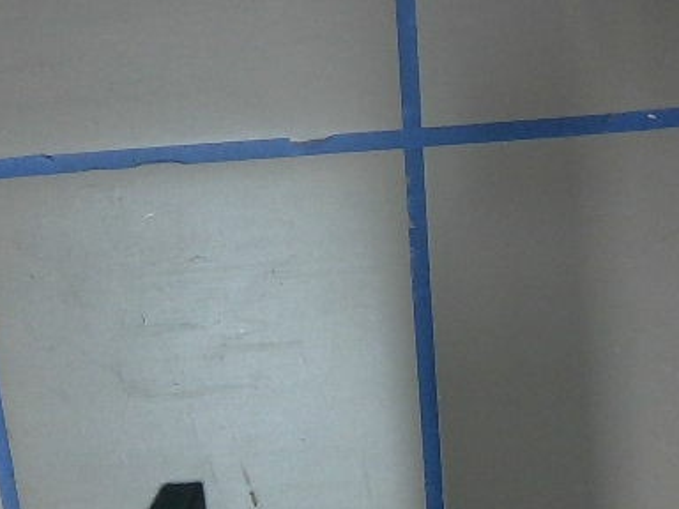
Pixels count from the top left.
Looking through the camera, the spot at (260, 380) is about 45.0 centimeters away.
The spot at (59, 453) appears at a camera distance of 46.4 centimeters.
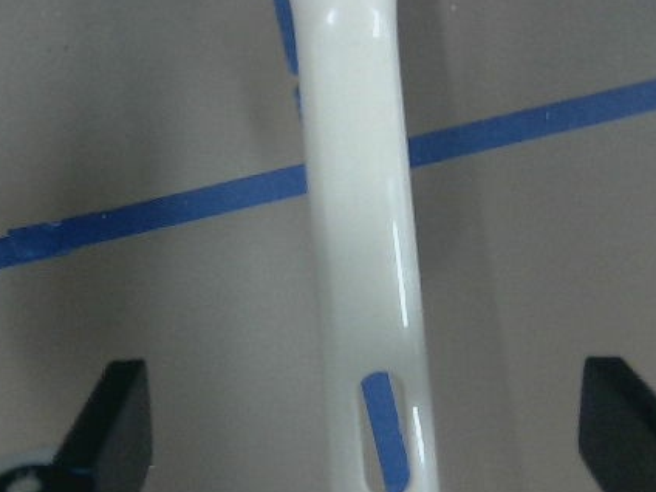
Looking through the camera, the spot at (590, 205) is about 23.9 centimeters away.
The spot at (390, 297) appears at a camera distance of 16.3 centimeters.
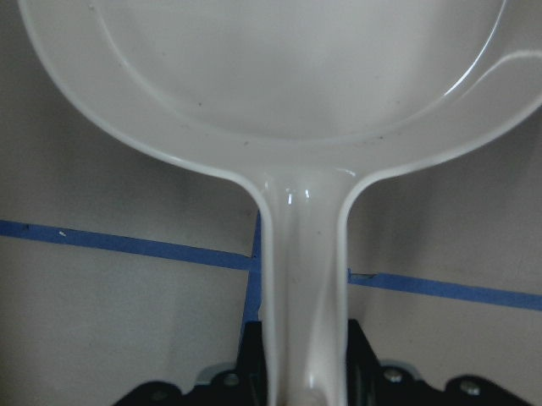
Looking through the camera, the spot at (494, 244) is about 22.5 centimeters away.
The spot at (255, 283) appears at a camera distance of 23.5 centimeters.
